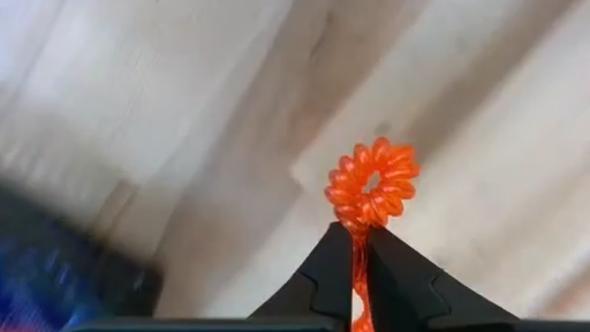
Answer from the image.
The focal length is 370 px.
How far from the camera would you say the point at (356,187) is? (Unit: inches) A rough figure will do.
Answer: ~4 inches
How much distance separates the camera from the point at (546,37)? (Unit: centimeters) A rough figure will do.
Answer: ~14 centimeters
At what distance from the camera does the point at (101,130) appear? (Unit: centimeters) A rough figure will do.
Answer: ~16 centimeters
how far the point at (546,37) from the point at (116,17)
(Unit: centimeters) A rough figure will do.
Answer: ~17 centimeters
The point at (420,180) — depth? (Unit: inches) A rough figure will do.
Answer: ~6 inches
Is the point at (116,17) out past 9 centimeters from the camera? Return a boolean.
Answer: True
